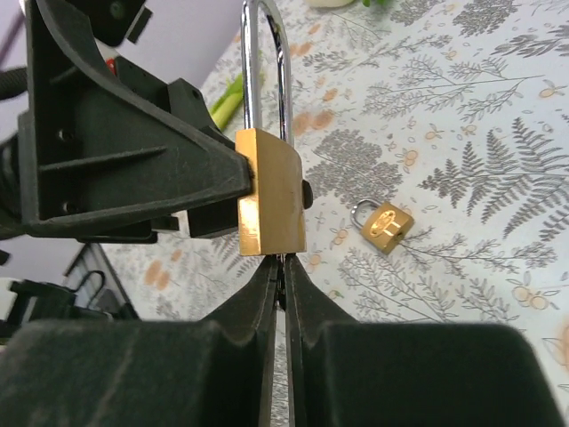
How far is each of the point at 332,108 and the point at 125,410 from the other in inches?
16.80

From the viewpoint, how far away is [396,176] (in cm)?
31.9

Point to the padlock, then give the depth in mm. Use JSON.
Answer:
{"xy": [272, 205], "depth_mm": 126}

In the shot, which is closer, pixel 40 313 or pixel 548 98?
pixel 548 98

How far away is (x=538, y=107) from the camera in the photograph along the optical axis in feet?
0.868

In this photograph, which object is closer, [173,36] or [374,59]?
[374,59]

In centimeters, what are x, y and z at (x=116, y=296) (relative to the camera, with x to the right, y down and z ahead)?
(-27.4, 12.9, 56.4)

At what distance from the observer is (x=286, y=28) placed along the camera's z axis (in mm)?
605

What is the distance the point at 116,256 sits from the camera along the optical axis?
2.079 ft

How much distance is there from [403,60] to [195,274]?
35.6 cm

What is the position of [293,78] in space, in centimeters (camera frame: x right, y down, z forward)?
(1.3, -20.4, 51.4)

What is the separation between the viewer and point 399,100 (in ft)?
1.177

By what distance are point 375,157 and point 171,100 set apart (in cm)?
20.6

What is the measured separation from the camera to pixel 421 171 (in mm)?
306

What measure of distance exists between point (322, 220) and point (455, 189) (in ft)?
0.417

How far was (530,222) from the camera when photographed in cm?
23.3

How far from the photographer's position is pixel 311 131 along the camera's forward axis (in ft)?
1.407

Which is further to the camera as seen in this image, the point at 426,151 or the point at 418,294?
the point at 426,151
